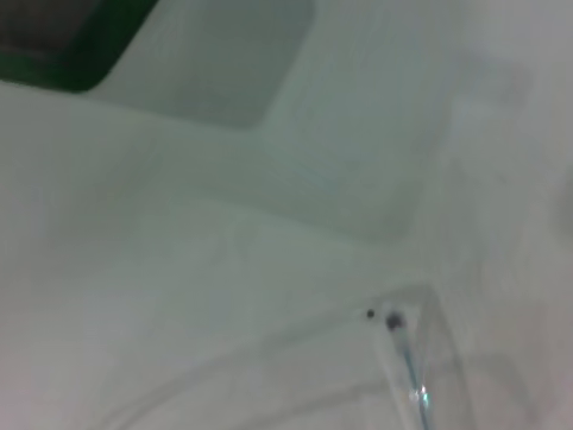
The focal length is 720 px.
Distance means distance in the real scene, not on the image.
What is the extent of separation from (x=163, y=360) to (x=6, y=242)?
0.295 feet

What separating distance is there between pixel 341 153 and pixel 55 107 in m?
0.134

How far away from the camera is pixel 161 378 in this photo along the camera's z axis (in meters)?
0.266

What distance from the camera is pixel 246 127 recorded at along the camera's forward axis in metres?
0.290

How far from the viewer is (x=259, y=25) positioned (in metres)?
0.305

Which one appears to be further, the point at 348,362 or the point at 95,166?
the point at 95,166

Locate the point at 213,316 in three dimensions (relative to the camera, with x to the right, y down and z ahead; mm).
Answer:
(-27, 38, 267)

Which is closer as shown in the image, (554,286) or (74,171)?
(554,286)

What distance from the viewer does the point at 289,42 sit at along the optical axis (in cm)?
29.8

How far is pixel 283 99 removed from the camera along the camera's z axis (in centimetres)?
29.0

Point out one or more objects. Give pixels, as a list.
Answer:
- case (108,31)
- clear glasses (409,364)

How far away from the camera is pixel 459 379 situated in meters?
0.235

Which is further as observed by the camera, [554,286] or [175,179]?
[175,179]

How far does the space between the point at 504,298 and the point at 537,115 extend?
0.067m

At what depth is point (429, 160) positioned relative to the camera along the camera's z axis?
10.32 inches

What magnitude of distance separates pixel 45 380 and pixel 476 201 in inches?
6.85

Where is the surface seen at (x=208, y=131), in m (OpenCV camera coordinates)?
(-0.032, -0.034, 0.294)

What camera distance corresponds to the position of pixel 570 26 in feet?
0.874
